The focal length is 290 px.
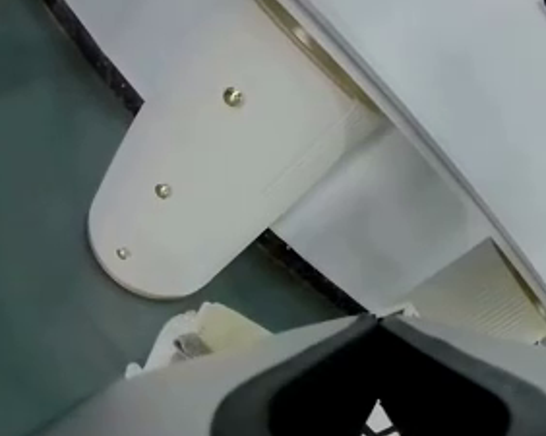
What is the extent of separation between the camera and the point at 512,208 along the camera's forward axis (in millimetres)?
773

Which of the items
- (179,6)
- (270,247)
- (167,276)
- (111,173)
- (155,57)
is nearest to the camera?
(111,173)

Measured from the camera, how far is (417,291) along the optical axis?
0.684 meters

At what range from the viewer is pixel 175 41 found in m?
0.905

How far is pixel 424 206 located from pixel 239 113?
28.90 inches

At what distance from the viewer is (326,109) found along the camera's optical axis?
1.320 feet

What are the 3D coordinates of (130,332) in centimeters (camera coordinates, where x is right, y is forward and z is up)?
(-34.8, 71.0, -27.0)

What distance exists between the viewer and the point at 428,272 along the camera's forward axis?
1009mm

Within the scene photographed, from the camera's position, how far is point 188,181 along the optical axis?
524mm

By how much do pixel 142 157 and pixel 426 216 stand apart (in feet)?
2.769

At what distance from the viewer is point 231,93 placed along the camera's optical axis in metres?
0.402

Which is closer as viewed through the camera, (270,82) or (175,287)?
(270,82)

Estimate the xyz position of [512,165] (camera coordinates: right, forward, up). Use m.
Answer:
(0.752, 0.709, 0.154)

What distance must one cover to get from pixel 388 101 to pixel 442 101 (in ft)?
1.869

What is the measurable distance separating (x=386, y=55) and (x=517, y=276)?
680mm

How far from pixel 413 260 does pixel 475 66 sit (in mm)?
721

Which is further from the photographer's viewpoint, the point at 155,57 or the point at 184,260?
the point at 155,57

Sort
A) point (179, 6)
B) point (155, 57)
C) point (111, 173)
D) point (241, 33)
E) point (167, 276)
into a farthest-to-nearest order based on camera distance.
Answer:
point (155, 57)
point (179, 6)
point (167, 276)
point (111, 173)
point (241, 33)

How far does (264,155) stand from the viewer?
1.534ft

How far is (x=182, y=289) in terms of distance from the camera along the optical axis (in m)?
0.791

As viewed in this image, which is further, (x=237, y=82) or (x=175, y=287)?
(x=175, y=287)

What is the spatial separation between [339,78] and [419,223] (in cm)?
72.9

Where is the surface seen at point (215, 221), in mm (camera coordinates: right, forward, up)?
(-110, 591, -8)
